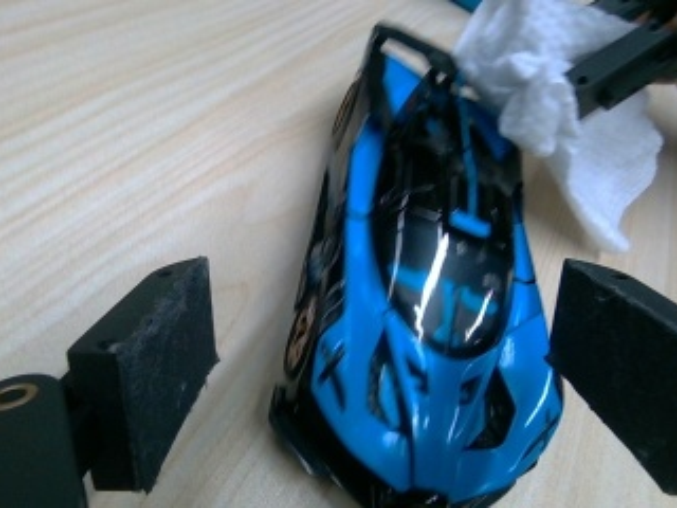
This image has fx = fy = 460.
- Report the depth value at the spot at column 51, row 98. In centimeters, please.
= 14.7
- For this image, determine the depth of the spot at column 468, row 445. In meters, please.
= 0.102
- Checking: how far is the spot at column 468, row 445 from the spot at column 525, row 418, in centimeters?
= 1.7
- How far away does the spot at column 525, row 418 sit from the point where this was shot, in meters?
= 0.108
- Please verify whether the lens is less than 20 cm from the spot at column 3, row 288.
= Yes.
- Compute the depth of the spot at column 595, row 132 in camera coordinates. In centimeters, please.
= 18.1
